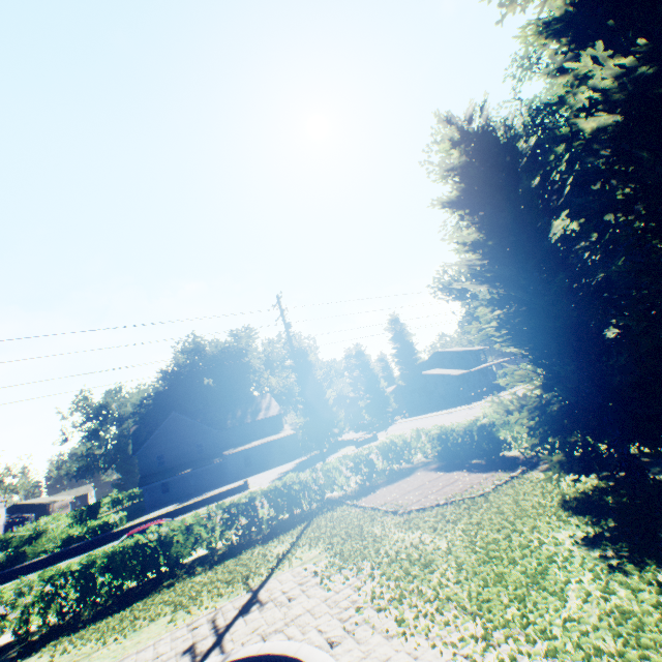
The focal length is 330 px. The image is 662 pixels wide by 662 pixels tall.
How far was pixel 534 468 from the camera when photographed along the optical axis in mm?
12117

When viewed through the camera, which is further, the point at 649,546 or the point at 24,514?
the point at 24,514

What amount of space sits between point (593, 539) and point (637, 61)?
967 centimetres

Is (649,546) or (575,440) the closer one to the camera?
(649,546)

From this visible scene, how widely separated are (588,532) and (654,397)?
3.58 m

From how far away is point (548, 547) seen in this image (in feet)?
22.9

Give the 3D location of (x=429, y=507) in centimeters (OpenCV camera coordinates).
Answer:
(334, 596, 1118)

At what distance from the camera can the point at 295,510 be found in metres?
16.6

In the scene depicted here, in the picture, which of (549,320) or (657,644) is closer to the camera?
(657,644)

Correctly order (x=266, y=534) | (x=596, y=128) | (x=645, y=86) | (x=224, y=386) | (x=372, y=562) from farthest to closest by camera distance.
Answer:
1. (x=224, y=386)
2. (x=266, y=534)
3. (x=372, y=562)
4. (x=596, y=128)
5. (x=645, y=86)

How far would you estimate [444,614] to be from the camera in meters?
5.93

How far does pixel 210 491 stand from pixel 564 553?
1564 inches

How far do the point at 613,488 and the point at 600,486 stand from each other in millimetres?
381

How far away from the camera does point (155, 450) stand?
4466 centimetres

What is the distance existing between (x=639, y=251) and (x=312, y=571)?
25.5m

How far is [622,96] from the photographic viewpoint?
6758 mm

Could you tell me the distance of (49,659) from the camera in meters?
8.99

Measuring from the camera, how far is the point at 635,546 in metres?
6.11

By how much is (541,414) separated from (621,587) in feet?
14.4

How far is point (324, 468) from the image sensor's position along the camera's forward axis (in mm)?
16844

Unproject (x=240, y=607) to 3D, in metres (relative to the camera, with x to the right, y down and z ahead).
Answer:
(-2.35, 7.18, 8.59)

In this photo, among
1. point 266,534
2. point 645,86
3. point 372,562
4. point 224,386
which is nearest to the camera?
point 645,86

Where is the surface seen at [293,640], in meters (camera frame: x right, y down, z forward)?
(-0.74, 6.08, 6.50)
